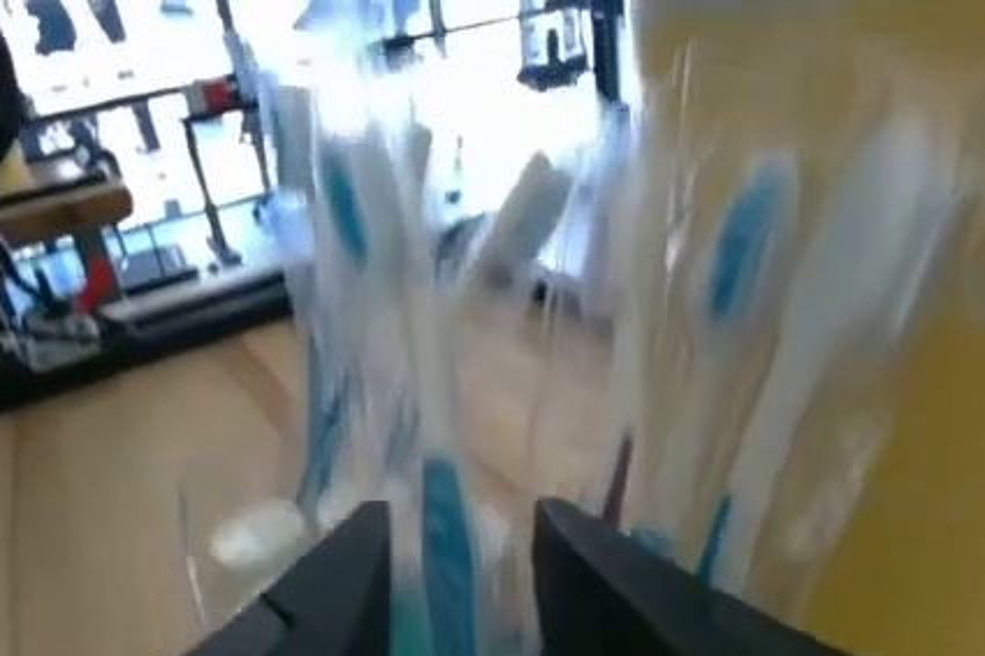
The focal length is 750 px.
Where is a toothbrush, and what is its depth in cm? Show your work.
Position in the image: (884, 200)
Edges: (707, 549), (926, 130)
Size in pixels = sqrt((926 - 707)^2 + (549 - 130)^2) = 473 px
Actual size ≈ 6.7 cm
Distance from the camera = focal length * actual size / size in pixels = 750 * 6.7 / 473 = 10.6 cm
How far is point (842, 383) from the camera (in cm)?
10.8
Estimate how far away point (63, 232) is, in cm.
142.0
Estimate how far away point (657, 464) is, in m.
0.121
